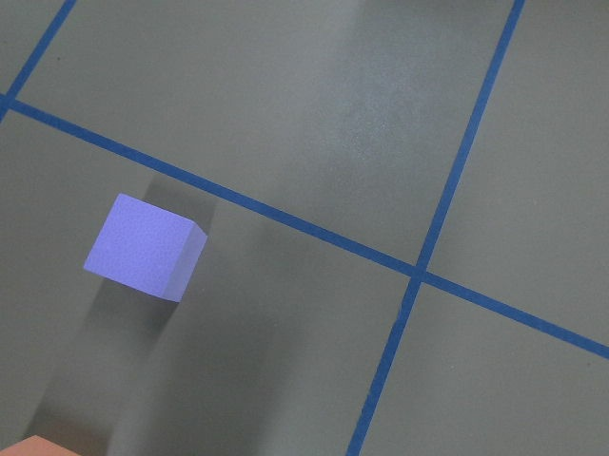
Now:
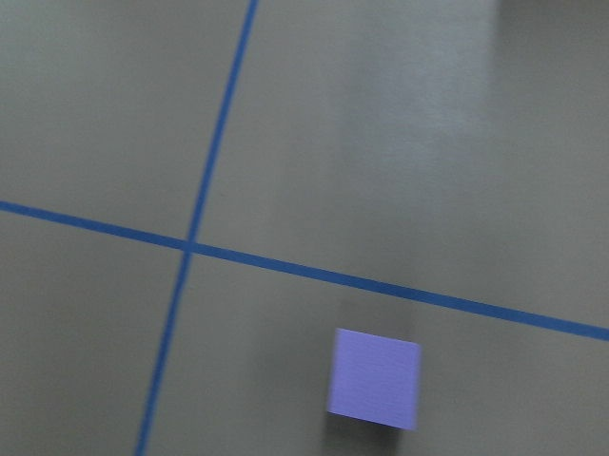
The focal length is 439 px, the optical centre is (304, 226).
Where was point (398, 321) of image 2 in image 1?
[200, 214]
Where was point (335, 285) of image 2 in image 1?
[148, 169]
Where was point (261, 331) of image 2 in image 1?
[60, 198]
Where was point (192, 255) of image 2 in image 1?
[9, 110]
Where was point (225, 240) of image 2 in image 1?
[47, 103]
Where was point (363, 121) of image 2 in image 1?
[219, 20]
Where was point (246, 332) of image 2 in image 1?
[44, 197]
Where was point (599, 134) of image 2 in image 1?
[431, 84]
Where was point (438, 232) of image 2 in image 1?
[261, 139]
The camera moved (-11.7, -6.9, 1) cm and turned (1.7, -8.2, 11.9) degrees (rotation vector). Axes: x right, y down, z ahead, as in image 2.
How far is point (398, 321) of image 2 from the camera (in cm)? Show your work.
Same point in image 1: (200, 214)
Lens distortion: small
Without the rotation = (200, 214) rotated by (-1.7, 8.2, -11.9) degrees = (265, 242)
Shift in x = 265 - 398 = -133 px
Pixels from centre = 265 - 304 = -39 px
Depth = (focal length · move right - pixels from centre · move ahead) / shift = (439 · (-11.7) - (-39) · 1) / (-133) = (-5136.3 - (-39)) / (-133) = -5097.3 / (-133) = 38.3 cm
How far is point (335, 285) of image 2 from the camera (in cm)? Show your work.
Same point in image 1: (148, 169)
Lens distortion: small
Without the rotation = (148, 169) rotated by (-1.7, 8.2, -11.9) degrees = (209, 210)
Shift in x = 209 - 335 = -126 px
Pixels from centre = 209 - 304 = -95 px
Depth = (focal length · move right - pixels from centre · move ahead) / shift = (439 · (-11.7) - (-95) · 1) / (-126) = (-5136.3 - (-95)) / (-126) = -5041.3 / (-126) = 40.0 cm
